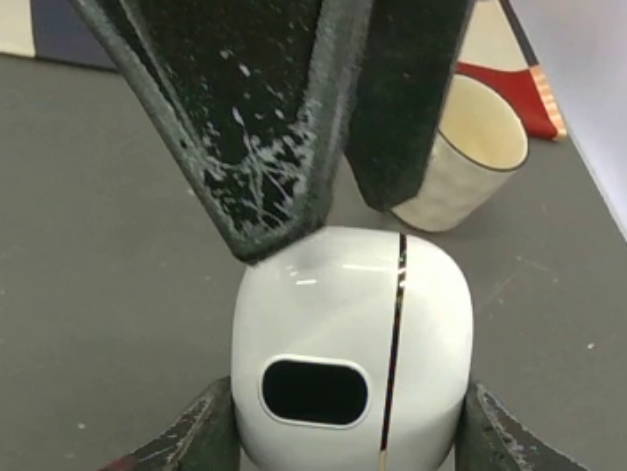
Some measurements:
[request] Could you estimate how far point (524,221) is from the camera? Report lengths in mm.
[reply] Close to 591 millimeters.
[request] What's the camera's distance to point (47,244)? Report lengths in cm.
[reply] 39.7 centimeters or so.
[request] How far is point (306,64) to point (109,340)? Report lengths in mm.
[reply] approx 321 millimeters
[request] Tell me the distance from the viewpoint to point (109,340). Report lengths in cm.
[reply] It's about 38.0 centimeters away.
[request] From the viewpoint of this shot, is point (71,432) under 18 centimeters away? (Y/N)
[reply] N
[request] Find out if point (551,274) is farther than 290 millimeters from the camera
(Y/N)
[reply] Y
